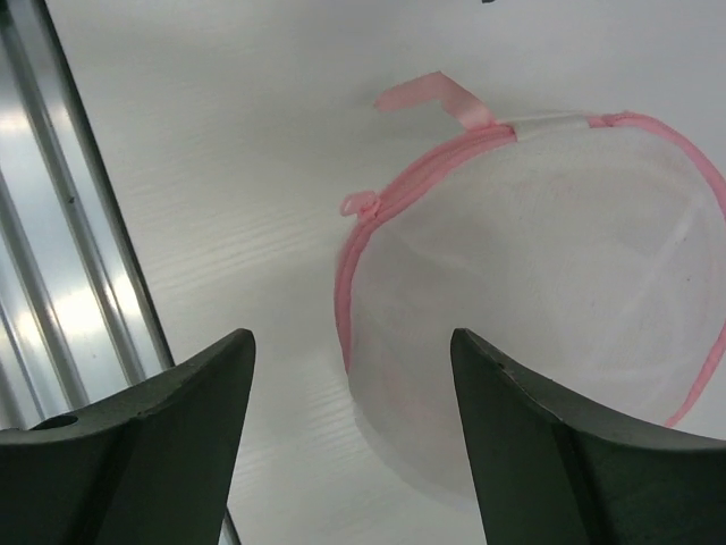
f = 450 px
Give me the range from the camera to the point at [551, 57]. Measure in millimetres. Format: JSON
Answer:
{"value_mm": 261}
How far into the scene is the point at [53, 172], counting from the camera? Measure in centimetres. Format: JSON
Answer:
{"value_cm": 22}
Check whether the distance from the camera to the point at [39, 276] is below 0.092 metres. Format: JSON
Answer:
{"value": false}
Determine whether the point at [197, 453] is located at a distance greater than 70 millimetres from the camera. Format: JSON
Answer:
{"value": true}
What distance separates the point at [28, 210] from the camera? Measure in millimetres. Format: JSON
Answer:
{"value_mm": 216}
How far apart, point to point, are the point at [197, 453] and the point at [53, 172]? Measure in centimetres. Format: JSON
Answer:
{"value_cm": 19}
